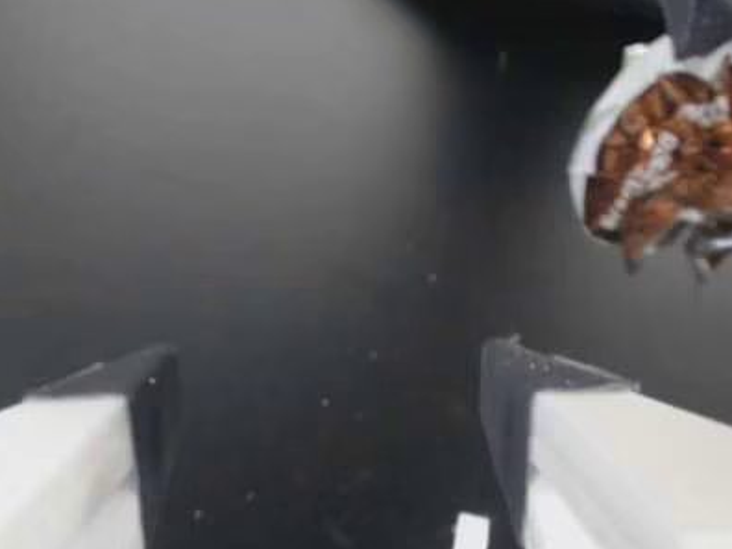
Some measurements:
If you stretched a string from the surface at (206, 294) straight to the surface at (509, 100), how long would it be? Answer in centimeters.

17.9

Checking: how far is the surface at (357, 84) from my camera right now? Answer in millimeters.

502

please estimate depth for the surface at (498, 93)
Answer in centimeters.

51.2

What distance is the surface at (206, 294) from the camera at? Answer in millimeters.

401

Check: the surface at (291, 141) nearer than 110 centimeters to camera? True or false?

true

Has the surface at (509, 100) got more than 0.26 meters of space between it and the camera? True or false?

true

